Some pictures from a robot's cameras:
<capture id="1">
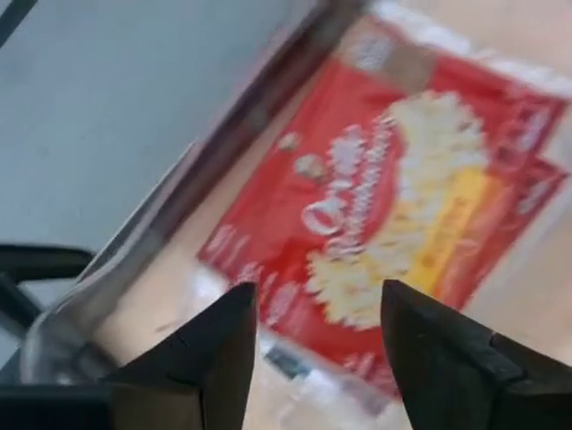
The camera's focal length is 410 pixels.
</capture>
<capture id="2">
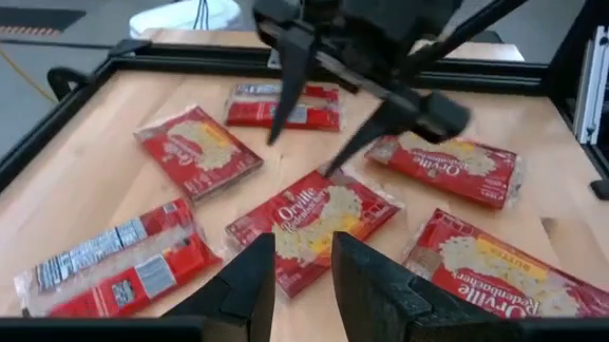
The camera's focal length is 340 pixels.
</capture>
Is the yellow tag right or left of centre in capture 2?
Right.

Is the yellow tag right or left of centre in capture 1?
Right.

